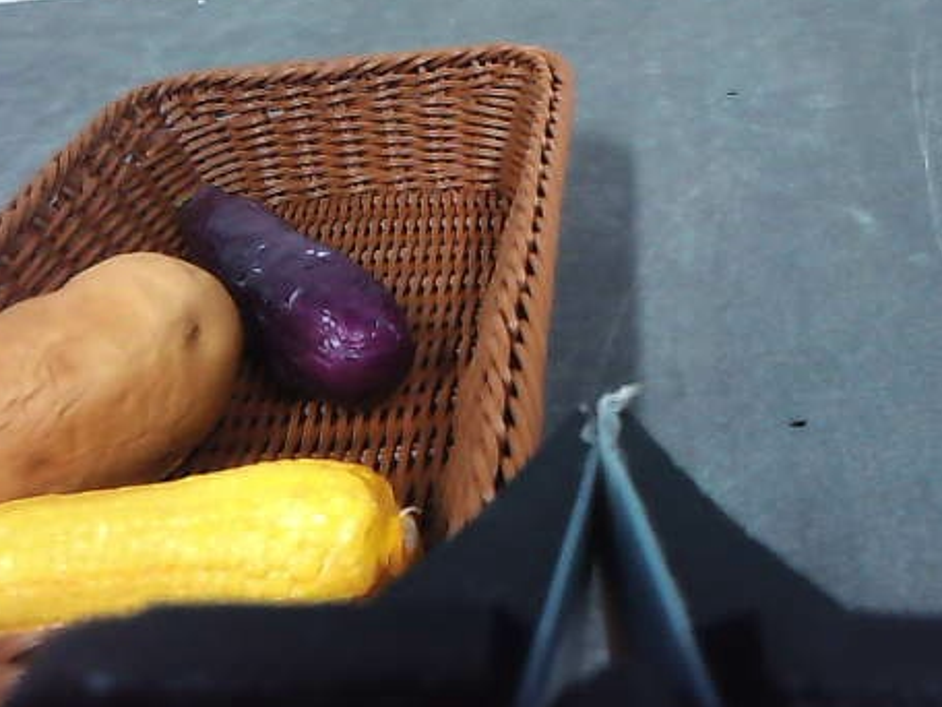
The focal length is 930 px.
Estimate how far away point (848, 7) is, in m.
0.566
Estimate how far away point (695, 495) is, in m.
0.100
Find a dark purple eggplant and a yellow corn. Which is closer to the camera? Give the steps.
Dark purple eggplant: at (331, 333), depth ≈ 27.1 cm
Yellow corn: at (279, 530), depth ≈ 20.5 cm
Comparison: 20.5 < 27.1
Answer: yellow corn
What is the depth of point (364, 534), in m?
0.207
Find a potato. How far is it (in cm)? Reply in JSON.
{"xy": [91, 383], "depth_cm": 23.8}
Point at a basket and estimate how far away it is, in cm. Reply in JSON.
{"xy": [422, 162], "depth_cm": 40.3}
